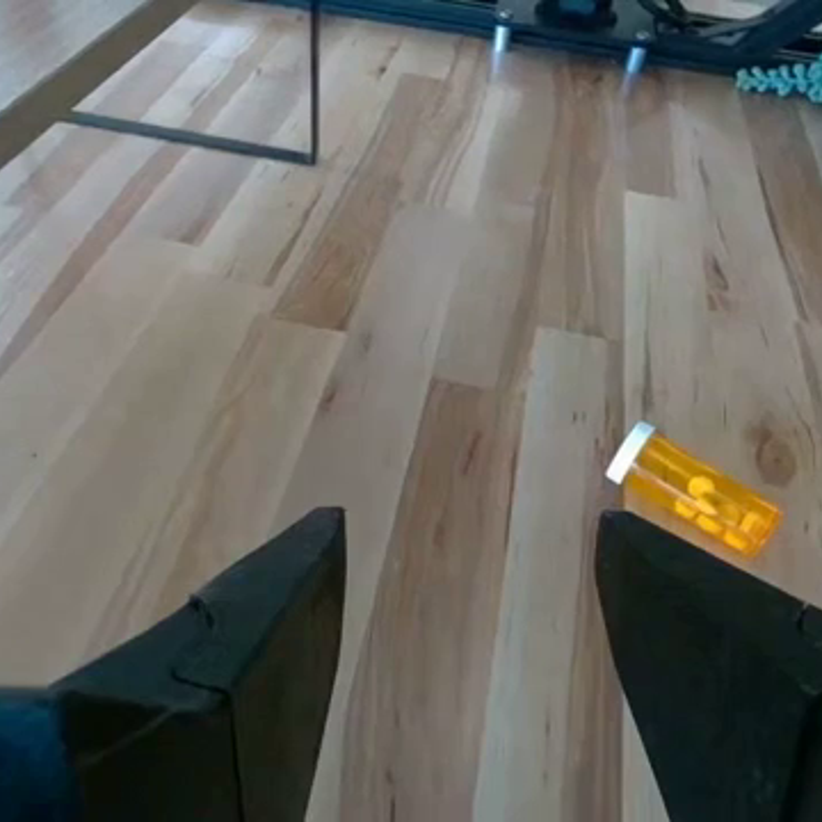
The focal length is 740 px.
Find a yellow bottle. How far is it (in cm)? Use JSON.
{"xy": [654, 469], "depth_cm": 29.7}
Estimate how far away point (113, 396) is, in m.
0.317
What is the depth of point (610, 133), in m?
0.512
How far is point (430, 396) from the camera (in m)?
0.331
